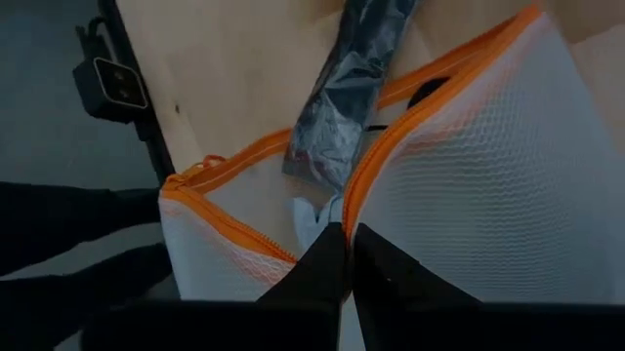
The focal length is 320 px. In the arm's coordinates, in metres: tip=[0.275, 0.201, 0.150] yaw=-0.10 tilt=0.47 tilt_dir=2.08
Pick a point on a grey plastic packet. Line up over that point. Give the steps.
Grey plastic packet: at (322, 152)
Going straight down, the gripper lands at: (381, 203)
Offset right in the image ≈ -0.041 m
Offset up in the image ≈ 0.039 m
Image right, in the arm's axes = (cos(yaw), sin(yaw)) = (cos(-0.10), sin(-0.10)) = (0.995, -0.100)
Image up, in the arm's axes = (-sin(yaw), cos(yaw)) = (0.100, 0.995)
Move = offset right * image right + offset up * image up = -0.041 * (0.995, -0.100) + 0.039 * (0.100, 0.995) = (-0.037, 0.043) m
Target = tip + move = (0.275, 0.201) + (-0.037, 0.043) = (0.238, 0.244) m
Length of the move = sqrt((-0.037)^2 + 0.043^2) = 0.057 m
Already lined up (within 0.02 m)? 0.057 >= 0.02, so no
